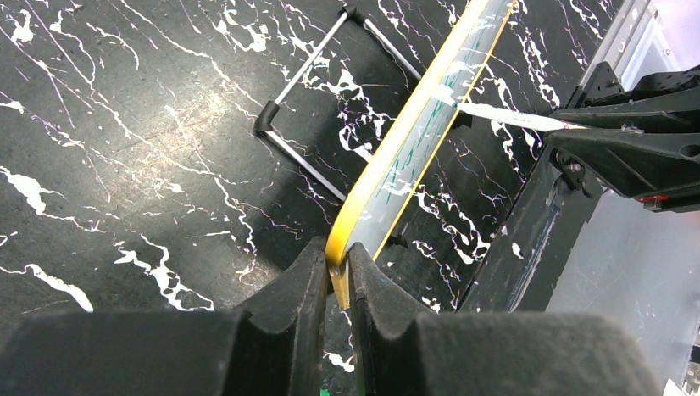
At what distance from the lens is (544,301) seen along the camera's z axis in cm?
45.2

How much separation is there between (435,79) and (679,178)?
0.223 m

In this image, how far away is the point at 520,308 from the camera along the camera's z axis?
429mm

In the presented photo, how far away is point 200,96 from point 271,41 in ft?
0.253

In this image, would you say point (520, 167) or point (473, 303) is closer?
point (473, 303)

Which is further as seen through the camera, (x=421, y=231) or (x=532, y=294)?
(x=532, y=294)

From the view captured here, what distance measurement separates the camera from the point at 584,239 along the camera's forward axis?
499 mm

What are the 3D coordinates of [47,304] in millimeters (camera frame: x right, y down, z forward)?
(-190, 67, 222)

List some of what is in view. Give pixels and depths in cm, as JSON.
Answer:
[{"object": "table", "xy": [118, 164], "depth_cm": 24.5}]

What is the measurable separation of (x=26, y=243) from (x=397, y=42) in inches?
13.32

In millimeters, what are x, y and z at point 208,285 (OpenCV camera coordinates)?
(-105, 65, 268)

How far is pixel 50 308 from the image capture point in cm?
22.3

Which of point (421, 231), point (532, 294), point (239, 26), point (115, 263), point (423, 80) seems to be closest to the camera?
point (423, 80)

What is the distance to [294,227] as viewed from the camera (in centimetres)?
30.3

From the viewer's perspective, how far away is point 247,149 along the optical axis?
0.944 ft

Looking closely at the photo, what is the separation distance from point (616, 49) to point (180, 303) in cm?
68.3

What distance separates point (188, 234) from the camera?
264 mm

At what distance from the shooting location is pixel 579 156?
27.5 centimetres
